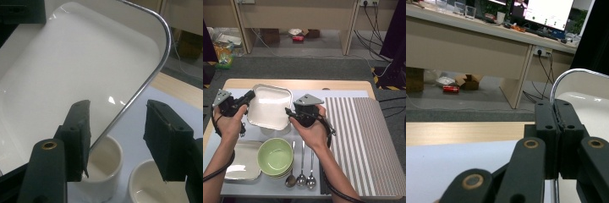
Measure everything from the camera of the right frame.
(1) How far away does the point at (417,90) sit from the point where this was shot? In metres, please.
Solution: About 1.80m
(2) How far away does the point at (447,73) sit from the point where this was shot? In metres, please.
Solution: About 2.27m
(3) How far away does the point at (488,183) sit from the point where this was shot? In metres, please.
Solution: About 0.06m
